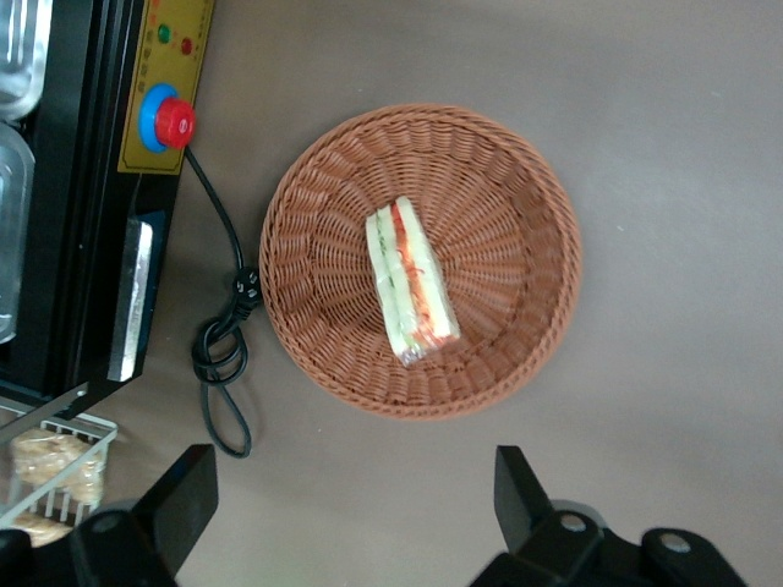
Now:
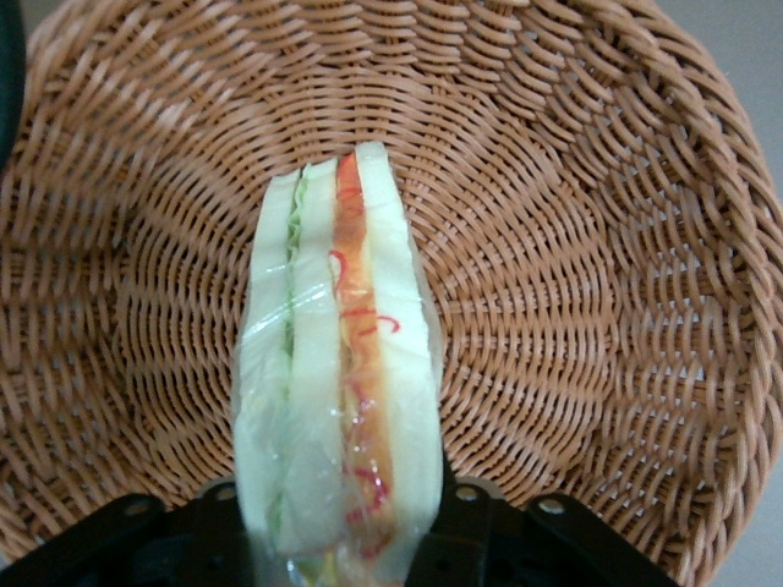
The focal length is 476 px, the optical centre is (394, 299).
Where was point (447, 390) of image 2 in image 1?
[458, 282]
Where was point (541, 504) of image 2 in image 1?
on the gripper
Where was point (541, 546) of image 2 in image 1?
on the gripper
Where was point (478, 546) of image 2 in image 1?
on the gripper
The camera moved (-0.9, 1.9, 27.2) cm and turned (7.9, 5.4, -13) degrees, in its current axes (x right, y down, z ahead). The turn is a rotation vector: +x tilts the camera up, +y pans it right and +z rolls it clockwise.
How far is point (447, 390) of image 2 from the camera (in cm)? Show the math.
Same point in image 1: (458, 282)
Lens distortion: small
Without the rotation = (458, 282) rotated by (-7.9, -5.4, 13) degrees = (408, 357)
Shift in x = 408 - 447 = -39 px
Pixels from centre = 408 - 394 = 14 px
Depth = (focal length × move right - pixels from centre × move ahead) / shift = (476 × (-0.9) - 14 × 27.2) / (-39) = (-428.4 - 380.8) / (-39) = -809.2 / (-39) = 20.7 cm
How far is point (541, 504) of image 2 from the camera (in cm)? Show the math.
Same point in image 1: it moves with the camera, so can't triangulate
Depth by eye ≈ 10.9 cm
